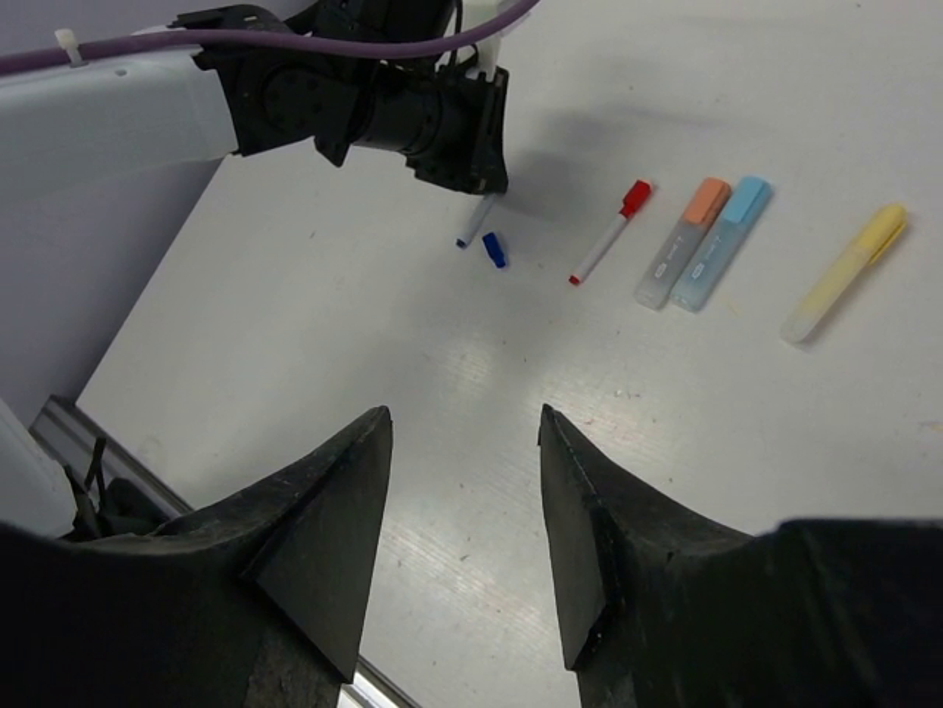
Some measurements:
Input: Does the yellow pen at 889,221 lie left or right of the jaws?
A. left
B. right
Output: B
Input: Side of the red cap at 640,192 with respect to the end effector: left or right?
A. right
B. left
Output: A
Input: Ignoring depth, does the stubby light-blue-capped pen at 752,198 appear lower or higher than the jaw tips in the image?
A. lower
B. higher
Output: B
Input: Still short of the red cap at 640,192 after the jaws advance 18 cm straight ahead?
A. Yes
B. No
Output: A
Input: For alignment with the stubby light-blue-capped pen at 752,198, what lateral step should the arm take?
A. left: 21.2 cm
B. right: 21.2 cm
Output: B
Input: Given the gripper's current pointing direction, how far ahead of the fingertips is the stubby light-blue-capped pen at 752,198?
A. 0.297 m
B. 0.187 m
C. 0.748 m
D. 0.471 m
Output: A
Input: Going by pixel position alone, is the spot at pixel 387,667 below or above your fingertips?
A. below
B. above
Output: A
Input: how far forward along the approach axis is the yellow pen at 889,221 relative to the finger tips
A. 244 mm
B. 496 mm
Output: A
